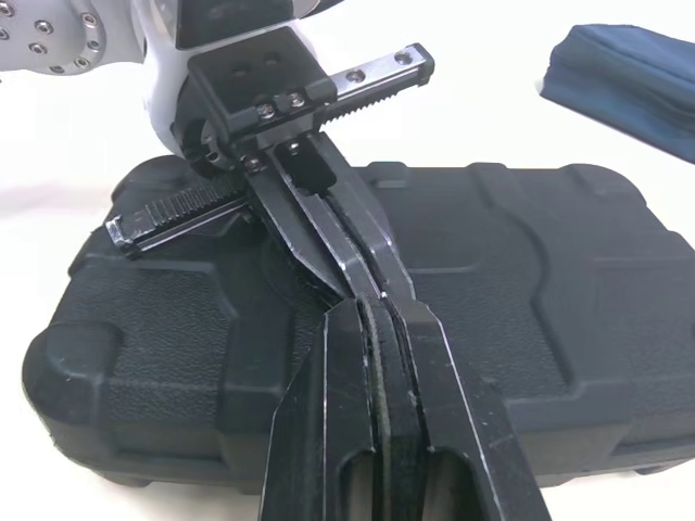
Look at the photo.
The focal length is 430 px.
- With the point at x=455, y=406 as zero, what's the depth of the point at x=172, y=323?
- 72 millimetres
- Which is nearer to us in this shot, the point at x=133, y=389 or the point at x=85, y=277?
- the point at x=133, y=389
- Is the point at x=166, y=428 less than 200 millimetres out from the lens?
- yep
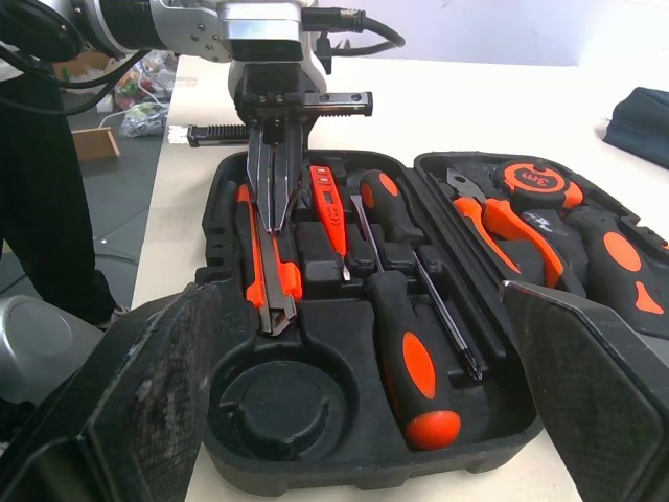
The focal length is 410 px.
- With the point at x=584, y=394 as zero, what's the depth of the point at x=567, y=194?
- 237 millimetres
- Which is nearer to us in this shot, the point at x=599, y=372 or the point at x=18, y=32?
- the point at x=599, y=372
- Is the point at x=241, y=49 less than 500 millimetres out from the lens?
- yep
